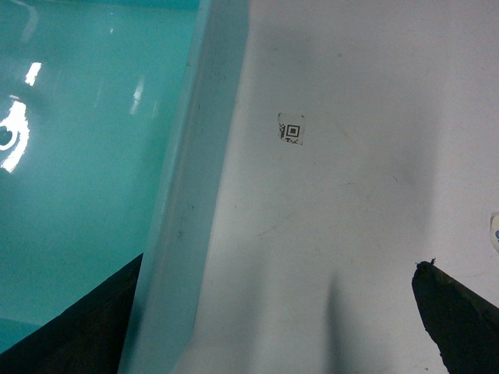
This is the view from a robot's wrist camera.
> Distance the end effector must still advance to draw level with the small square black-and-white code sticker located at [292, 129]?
It's 10.6 cm.
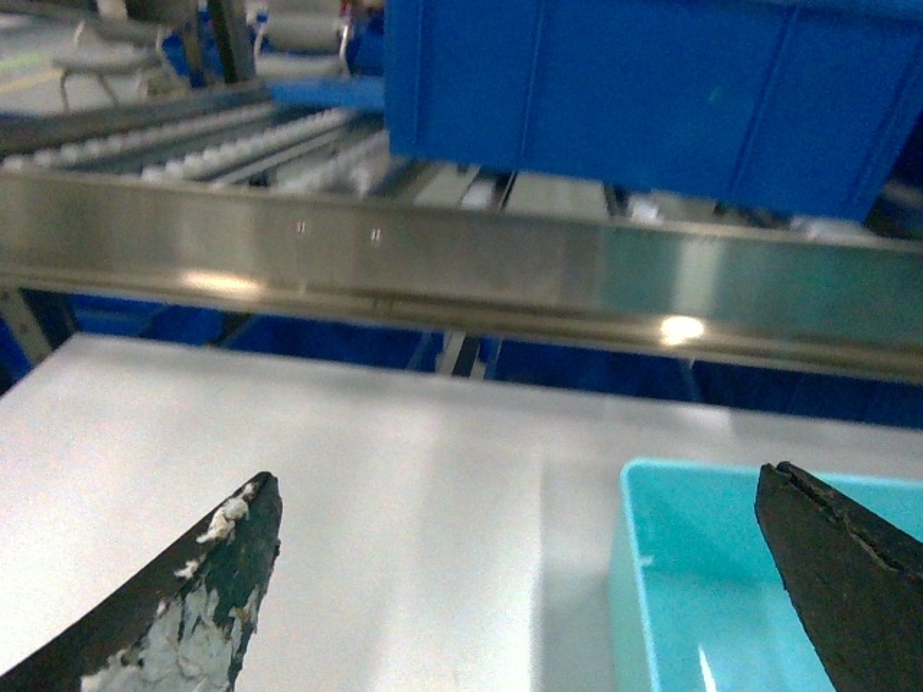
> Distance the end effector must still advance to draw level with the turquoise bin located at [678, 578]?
It's 16.8 cm.
